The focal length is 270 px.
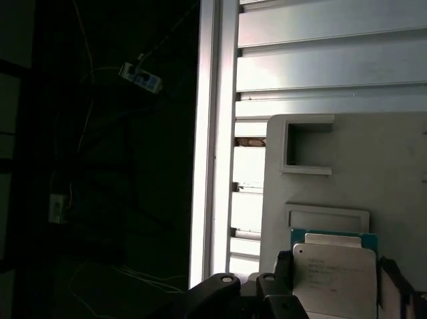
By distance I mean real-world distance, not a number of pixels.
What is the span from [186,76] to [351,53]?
98.2 centimetres

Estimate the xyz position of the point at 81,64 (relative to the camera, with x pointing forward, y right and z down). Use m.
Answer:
(1.267, -0.630, -0.484)

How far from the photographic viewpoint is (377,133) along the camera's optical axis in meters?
0.160

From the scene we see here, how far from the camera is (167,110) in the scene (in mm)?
1114

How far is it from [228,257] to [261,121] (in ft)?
0.359

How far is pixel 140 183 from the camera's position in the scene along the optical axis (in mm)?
1152

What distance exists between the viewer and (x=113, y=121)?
3.946 feet

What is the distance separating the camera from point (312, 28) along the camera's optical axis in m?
0.178

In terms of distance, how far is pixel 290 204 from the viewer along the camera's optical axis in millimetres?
171

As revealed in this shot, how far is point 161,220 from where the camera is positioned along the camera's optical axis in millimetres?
1112

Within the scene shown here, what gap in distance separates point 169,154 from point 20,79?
95.2 cm

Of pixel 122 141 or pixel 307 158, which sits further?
pixel 122 141

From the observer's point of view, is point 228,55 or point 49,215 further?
point 49,215

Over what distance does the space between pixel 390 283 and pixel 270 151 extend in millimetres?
96

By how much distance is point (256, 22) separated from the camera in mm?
191

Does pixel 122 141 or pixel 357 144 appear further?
pixel 122 141

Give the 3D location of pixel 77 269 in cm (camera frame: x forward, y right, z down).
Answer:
(125.3, -64.6, 50.4)
